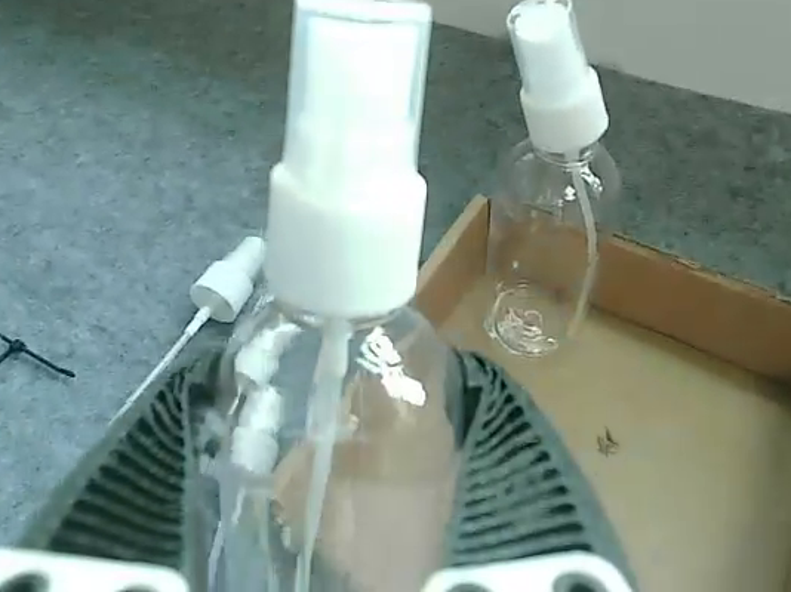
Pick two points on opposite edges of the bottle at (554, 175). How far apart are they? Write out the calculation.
Actual size ~ 3.7 cm
Opposite edges: (499, 170), (619, 181)
Apparent size = sqrt((619 - 499)**2 + (181 - 170)**2) = 121 px
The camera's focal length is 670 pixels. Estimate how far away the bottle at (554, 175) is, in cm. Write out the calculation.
Depth = focal length * actual size / apparent size = 670 * 3.7 / 121 = 20.5 cm
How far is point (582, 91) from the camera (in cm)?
18.2
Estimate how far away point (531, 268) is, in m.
0.239
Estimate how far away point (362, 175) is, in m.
0.085
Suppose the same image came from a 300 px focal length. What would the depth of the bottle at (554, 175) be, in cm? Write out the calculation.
Depth = focal length * actual size / apparent size = 300 * 3.7 / 121 = 9.2 cm
